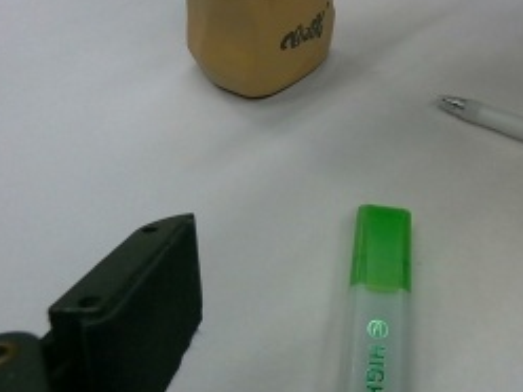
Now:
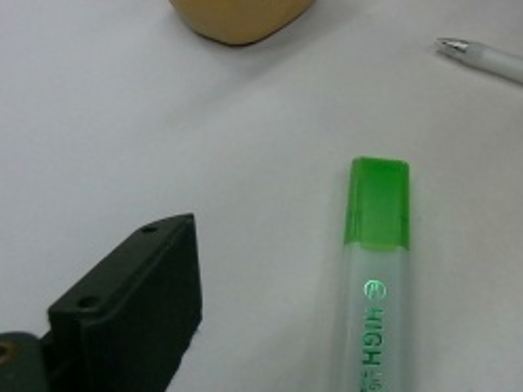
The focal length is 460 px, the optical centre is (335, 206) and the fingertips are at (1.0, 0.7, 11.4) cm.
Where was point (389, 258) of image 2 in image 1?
[391, 299]
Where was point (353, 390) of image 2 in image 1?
out of view
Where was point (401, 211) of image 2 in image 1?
[403, 256]
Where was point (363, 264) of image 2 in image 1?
[367, 304]
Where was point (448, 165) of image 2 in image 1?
[447, 213]
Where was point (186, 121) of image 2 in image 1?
[205, 166]
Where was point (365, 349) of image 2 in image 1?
[368, 385]
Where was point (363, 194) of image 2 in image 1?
[368, 240]
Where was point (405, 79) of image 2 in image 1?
[408, 132]
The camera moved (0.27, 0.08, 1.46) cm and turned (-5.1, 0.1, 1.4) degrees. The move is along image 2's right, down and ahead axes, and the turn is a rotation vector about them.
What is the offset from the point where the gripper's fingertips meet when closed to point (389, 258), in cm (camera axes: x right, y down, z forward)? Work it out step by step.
Same point in image 1: (391, 299)
Lens distortion: small
Without the rotation = (391, 299) rotated by (5.1, -0.1, -1.4) degrees = (391, 256)
Parallax in x = 391 - 389 = 2 px, too small to triangulate
Depth ≈ 16.2 cm
Right of the camera = (x - centre x) × depth / focal length = (389 - 335) × 16.2 / 460 = 1.9 cm
Down from the camera = (y - centre y) × depth / focal length = (258 - 206) × 16.2 / 460 = 1.8 cm
Offset = (right, down, depth) - fingertips = (1.9, 1.8, 16.2) - (1.0, 0.7, 11.4) = (0.9, 1.1, 4.8) cm
If I closed now, would that point be between the fingertips? no
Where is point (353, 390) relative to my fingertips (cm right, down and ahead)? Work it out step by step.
Same point in image 1: out of view, so can't triangulate
Depth ≈ 13.8 cm
Right of the camera = (x - centre x) × depth / focal length = (353 - 335) × 13.8 / 460 = 0.5 cm
Down from the camera = (y - centre y) × depth / focal length = (390 - 206) × 13.8 / 460 = 5.5 cm
Offset = (right, down, depth) - fingertips = (0.5, 5.5, 13.8) - (1.0, 0.7, 11.4) = (-0.5, 4.8, 2.4) cm
If I closed now, would that point be between the fingertips? no
